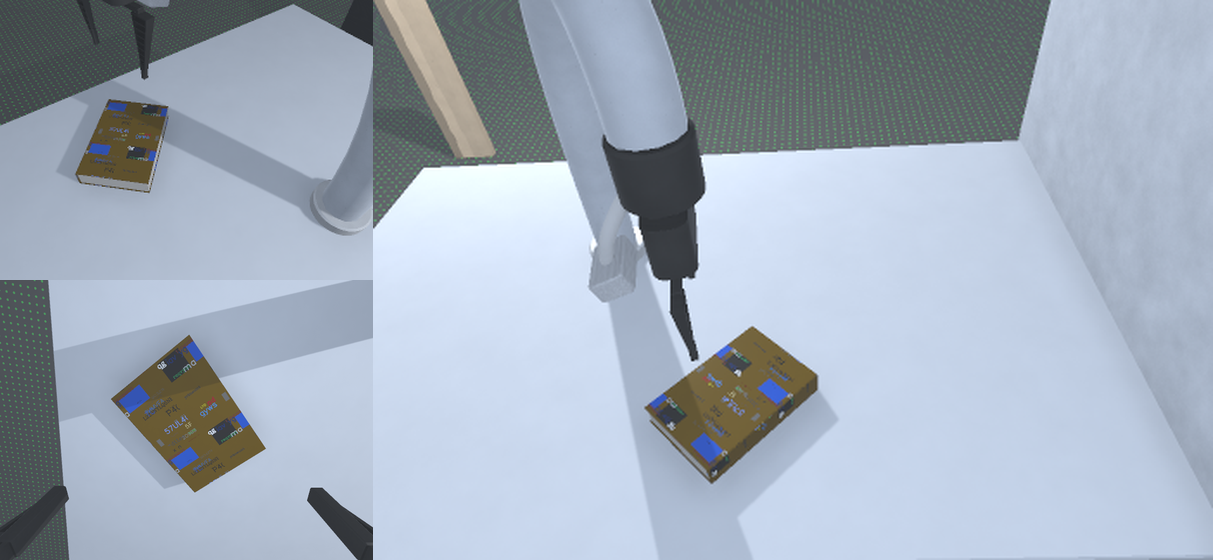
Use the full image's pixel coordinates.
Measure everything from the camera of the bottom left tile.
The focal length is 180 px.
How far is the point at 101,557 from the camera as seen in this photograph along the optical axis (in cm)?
34.3

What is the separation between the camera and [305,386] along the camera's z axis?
0.24 meters

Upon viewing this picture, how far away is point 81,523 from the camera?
0.32 metres

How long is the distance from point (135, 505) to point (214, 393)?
0.23 m

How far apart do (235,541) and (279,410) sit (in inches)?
10.24

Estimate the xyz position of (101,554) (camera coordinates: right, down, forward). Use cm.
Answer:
(-16.5, 26.0, 34.0)

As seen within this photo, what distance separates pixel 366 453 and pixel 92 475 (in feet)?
1.44

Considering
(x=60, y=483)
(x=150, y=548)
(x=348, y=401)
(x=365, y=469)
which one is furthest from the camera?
(x=60, y=483)

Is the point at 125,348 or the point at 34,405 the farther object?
the point at 34,405

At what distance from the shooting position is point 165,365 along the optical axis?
205mm

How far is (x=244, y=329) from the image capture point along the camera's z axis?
221 mm

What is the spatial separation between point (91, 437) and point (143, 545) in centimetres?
23.1

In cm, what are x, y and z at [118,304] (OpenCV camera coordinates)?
(-8.2, -13.9, 21.1)

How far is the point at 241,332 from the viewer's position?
222 mm

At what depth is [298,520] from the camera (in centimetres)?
31.8

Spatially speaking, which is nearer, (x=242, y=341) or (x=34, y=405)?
(x=242, y=341)

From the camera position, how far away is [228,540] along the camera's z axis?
0.33 m

